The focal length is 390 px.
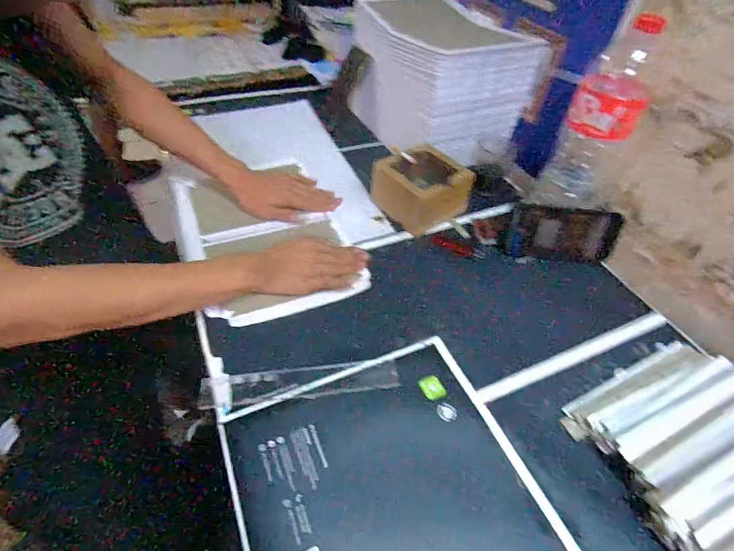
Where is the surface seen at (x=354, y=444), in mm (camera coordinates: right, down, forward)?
(-13, 182, 425)

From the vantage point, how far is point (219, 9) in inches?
44.28

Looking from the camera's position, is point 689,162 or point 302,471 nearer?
point 302,471

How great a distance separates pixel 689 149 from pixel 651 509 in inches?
18.42

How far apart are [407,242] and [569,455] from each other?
1.178ft

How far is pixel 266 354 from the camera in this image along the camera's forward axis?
49.1 centimetres

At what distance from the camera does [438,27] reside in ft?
2.86

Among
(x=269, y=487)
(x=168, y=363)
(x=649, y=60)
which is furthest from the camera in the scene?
(x=649, y=60)

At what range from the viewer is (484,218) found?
2.204 ft

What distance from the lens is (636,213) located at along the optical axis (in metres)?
0.62

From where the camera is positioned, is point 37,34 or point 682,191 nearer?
point 37,34

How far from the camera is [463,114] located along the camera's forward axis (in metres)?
0.70

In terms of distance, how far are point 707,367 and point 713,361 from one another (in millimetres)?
16

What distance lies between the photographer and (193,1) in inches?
42.90

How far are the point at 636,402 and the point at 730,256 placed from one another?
267 millimetres

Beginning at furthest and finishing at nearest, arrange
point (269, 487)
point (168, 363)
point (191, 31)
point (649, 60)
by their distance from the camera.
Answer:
point (191, 31) > point (649, 60) > point (168, 363) > point (269, 487)

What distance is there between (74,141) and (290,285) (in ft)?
1.13

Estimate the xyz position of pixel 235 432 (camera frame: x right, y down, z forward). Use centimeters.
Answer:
(-14.1, 16.7, 42.1)

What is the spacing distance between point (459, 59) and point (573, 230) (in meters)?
0.33

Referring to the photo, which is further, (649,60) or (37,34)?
(649,60)

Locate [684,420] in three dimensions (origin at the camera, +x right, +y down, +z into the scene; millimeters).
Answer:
(344, 157, 428)

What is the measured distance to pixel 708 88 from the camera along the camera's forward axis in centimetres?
51.1

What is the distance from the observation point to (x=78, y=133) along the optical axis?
0.53 m
